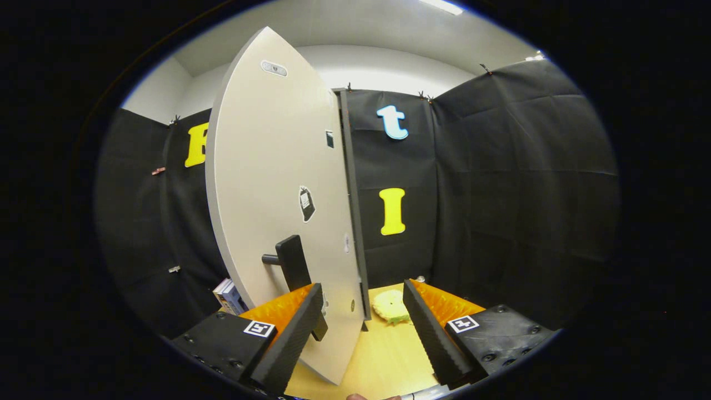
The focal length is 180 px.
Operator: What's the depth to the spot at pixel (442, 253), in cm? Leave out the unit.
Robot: 105.3
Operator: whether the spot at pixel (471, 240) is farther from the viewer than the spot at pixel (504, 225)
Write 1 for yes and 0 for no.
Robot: 1
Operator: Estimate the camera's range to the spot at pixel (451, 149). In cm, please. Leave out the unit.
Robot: 92.9
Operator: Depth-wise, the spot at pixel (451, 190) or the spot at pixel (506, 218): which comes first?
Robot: spot at pixel (506, 218)
